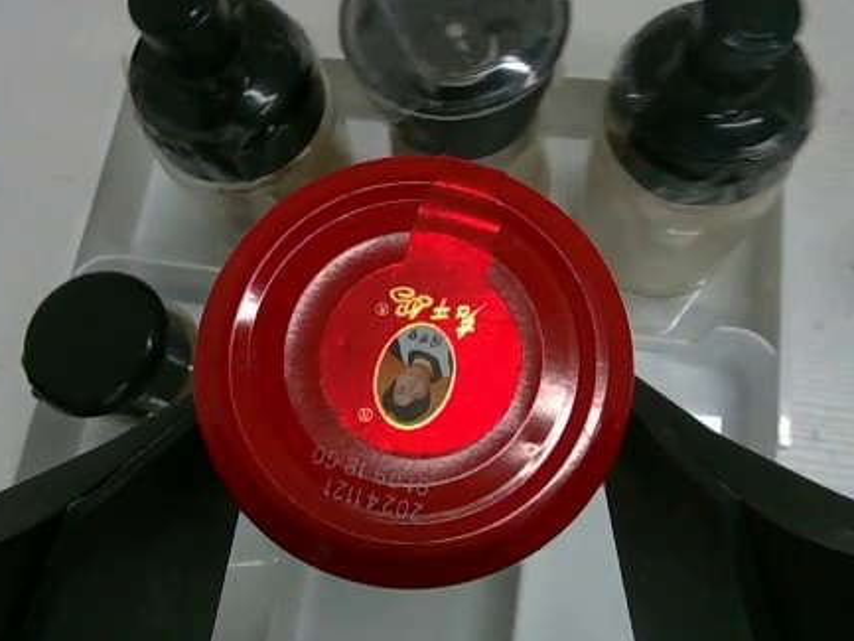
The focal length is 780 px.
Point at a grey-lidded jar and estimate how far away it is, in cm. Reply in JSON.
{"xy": [456, 26], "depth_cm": 20.4}
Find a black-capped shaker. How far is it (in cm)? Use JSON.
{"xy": [225, 75], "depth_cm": 22.3}
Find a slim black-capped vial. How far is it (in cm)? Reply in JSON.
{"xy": [101, 342], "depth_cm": 21.0}
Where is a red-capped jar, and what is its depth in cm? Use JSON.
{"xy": [415, 367], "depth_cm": 10.8}
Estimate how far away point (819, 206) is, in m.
0.324
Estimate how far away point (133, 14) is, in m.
0.203
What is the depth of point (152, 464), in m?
0.102
